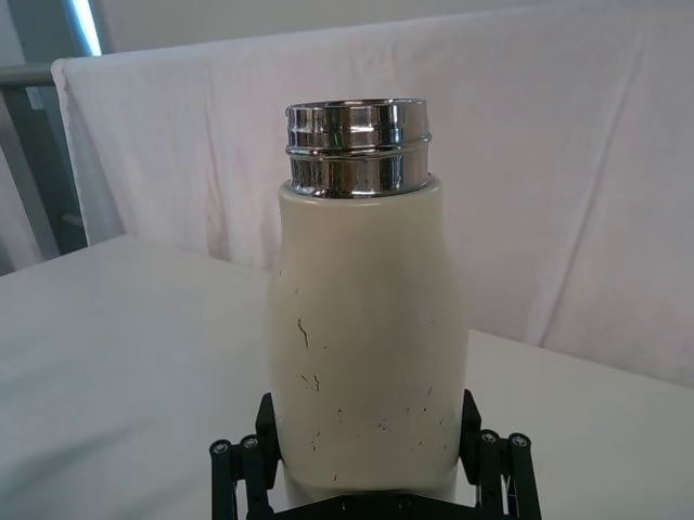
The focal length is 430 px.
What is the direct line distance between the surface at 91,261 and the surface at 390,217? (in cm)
71.3

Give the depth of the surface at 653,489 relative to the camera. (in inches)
10.9

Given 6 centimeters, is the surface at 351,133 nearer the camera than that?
No

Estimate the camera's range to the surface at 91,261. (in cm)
68.2

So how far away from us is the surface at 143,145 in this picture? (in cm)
76.2

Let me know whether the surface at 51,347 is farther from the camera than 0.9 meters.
No

